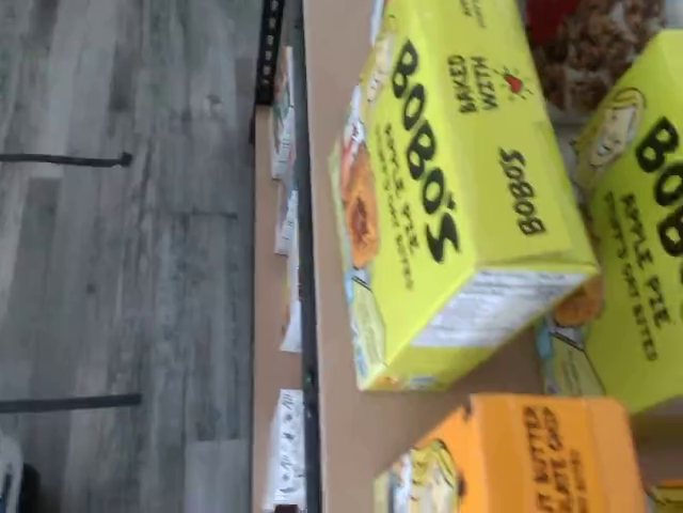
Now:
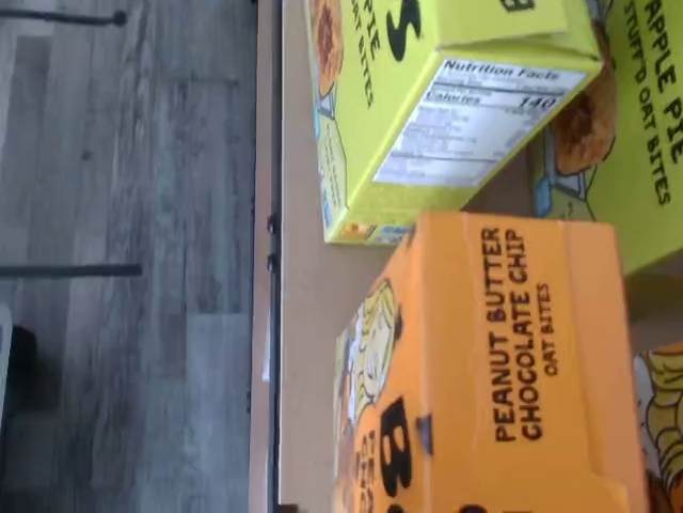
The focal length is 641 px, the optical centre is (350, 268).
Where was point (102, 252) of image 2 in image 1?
[104, 384]
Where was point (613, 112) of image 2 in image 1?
[600, 280]
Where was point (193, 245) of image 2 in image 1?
[193, 372]
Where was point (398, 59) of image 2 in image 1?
[437, 261]
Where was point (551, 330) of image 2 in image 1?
[584, 488]
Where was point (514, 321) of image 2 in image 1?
[555, 481]
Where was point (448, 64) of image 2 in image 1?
[482, 273]
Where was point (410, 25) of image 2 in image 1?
[447, 239]
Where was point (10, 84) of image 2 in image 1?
[19, 223]
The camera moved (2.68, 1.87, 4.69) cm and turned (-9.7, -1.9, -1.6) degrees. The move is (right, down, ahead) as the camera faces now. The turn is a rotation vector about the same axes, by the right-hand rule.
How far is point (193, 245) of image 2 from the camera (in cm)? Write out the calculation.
In image 1: (193, 372)
Lens distortion: small
Without the rotation = (193, 372) rotated by (9.7, 1.9, 1.6) degrees = (216, 258)
Disparity in x = 216 - 193 = 23 px
Pixels from centre = 216 - 350 = -134 px
Depth = (focal length × move right - pixels from centre × move ahead) / disparity = (641 × 2.68 - (-134) × 4.69) / 23 = (1717.88 - (-628.46)) / 23 = 2346.34 / 23 = 102.0 cm
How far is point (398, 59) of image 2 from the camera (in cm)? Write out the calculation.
In image 1: (437, 261)
Lens distortion: small
Without the rotation = (437, 261) rotated by (9.7, 1.9, 1.6) degrees = (462, 154)
Disparity in y = 154 - 59 = 95 px
Pixels from centre = 154 - 268 = -114 px
Depth = (focal length × move down - pixels from centre × move ahead) / disparity = (641 × 1.87 - (-114) × 4.69) / 95 = (1198.67 - (-534.66)) / 95 = 1733.33 / 95 = 18.2 cm
